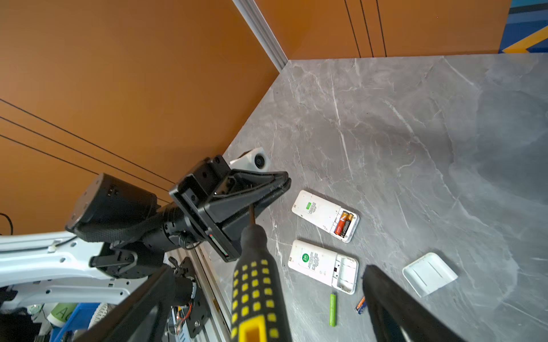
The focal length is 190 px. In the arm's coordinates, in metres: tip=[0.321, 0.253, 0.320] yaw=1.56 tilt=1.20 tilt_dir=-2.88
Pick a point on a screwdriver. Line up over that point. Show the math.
Screwdriver: at (259, 315)
Going straight down, the gripper lands at: (265, 275)
Error right in the image ≈ 0.015 m (as if seen from straight overhead; perspective puts the point's pixel left of the landing spot)
Error up in the image ≈ -0.016 m
Image right, in the arm's axes = (cos(yaw), sin(yaw)) = (cos(1.56), sin(1.56)) = (0.011, 1.000)
Image up, in the arm's axes = (-sin(yaw), cos(yaw)) = (-1.000, 0.011)
Move = error right · image right + error up · image up = 0.015 · (0.011, 1.000) + (-0.016) · (-1.000, 0.011) = (0.016, 0.015) m
Target = tip + move = (0.321, 0.253) + (0.016, 0.015) = (0.337, 0.268) m
Distance to move = √(0.016² + 0.015²) = 0.022 m
Lined up before the move (within 0.02 m)? 0.022 ≥ 0.02, so no
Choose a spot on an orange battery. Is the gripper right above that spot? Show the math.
Orange battery: at (345, 214)
Going straight down, the gripper lands at: (265, 275)
Error right in the image ≈ -0.010 m (as if seen from straight overhead; perspective puts the point's pixel right of the landing spot)
Error up in the image ≈ 0.134 m
Image right, in the arm's axes = (cos(yaw), sin(yaw)) = (cos(1.56), sin(1.56)) = (0.011, 1.000)
Image up, in the arm's axes = (-sin(yaw), cos(yaw)) = (-1.000, 0.011)
Move = error right · image right + error up · image up = -0.010 · (0.011, 1.000) + 0.134 · (-1.000, 0.011) = (-0.134, -0.009) m
Target = tip + move = (0.321, 0.253) + (-0.134, -0.009) = (0.187, 0.244) m
Distance to move = √((-0.134)² + (-0.009)²) = 0.134 m
Lined up (within 0.02 m)? 0.134 ≥ 0.02, so no
